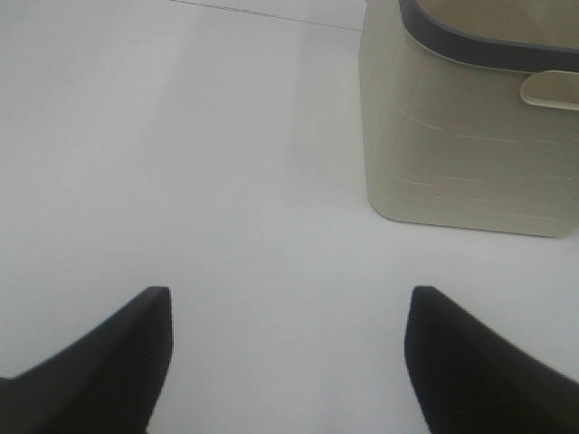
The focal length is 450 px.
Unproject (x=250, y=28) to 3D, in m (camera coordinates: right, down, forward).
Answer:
(-0.058, -0.253, 0.666)

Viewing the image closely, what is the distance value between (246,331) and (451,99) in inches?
9.52

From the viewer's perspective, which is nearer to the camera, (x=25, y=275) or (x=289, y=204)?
(x=25, y=275)

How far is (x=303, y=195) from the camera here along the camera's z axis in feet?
1.56

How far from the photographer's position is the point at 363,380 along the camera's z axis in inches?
14.11

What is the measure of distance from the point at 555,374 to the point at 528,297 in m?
0.39

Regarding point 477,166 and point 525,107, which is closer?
point 525,107

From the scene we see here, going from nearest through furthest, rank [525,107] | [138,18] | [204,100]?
1. [525,107]
2. [204,100]
3. [138,18]

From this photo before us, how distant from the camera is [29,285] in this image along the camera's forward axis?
383mm

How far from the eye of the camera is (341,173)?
50.1 centimetres

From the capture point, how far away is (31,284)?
38.3 centimetres

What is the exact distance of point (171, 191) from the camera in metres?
0.46

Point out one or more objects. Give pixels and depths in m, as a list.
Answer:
- beige bin (452, 145): 0.369 m

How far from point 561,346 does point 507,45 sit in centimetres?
26.4

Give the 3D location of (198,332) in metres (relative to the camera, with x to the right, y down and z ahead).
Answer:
(-0.075, 0.107, 0.371)

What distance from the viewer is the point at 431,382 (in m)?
0.10

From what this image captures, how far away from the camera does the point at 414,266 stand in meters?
0.43

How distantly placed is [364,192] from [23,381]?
43.1 centimetres
